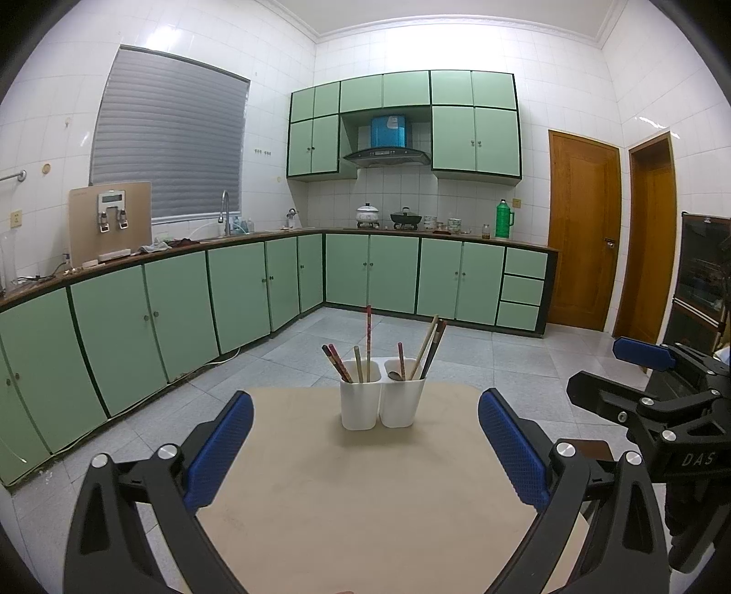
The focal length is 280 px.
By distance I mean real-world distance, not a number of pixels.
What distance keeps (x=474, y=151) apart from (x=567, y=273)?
59.85 inches

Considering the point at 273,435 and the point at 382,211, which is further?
the point at 382,211

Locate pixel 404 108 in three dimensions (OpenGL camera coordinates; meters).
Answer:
(0.361, 1.855, -2.066)

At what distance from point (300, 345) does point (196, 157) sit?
169.5 cm

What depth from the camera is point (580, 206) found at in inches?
79.32

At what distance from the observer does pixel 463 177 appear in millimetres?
2238

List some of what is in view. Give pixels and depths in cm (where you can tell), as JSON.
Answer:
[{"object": "grey tiled floor", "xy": [526, 361], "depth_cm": 174.6}, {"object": "dark cabinet", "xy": [704, 274]}, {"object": "beige table", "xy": [366, 494], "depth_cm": 35.4}, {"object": "spoon", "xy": [395, 376], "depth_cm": 45.4}, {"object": "white two-compartment utensil holder", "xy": [385, 404], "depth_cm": 48.0}]

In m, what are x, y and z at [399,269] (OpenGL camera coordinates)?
(0.309, 0.363, -2.429)

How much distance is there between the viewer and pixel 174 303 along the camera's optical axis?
126.9cm

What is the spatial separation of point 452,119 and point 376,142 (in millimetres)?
779

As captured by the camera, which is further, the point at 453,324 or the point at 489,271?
the point at 453,324

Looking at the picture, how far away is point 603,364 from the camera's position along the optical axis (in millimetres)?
1605

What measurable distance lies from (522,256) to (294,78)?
119.81 inches

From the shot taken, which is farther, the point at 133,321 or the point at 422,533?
the point at 133,321

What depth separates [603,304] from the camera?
2.17 metres

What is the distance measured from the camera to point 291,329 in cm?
225.8

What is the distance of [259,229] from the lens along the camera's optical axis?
97.68 inches

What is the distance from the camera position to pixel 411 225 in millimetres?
2504
